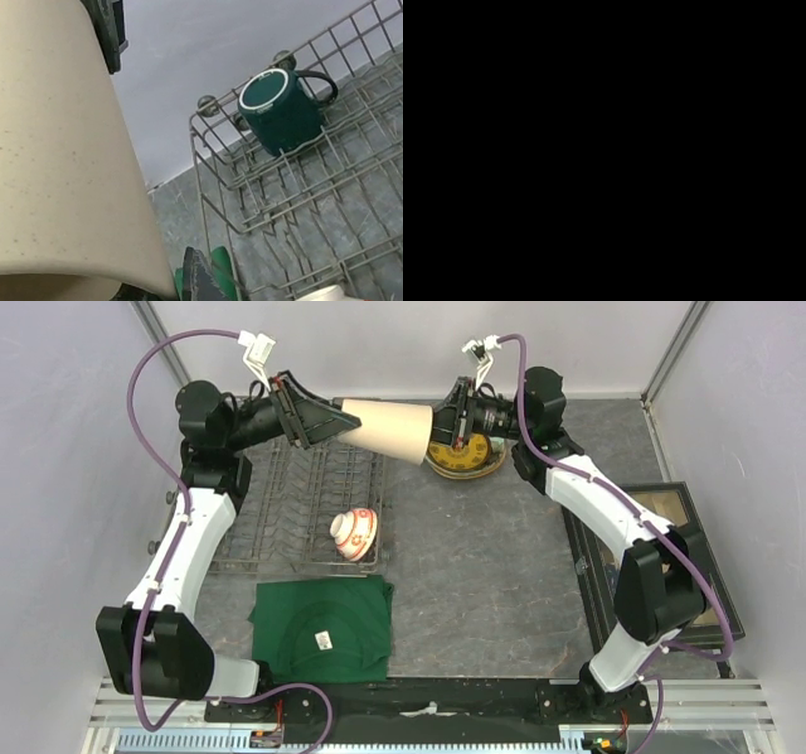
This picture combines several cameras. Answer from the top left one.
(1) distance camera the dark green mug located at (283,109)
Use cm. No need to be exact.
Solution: That's 60 cm.
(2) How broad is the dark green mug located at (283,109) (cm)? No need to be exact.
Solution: Just about 11 cm.
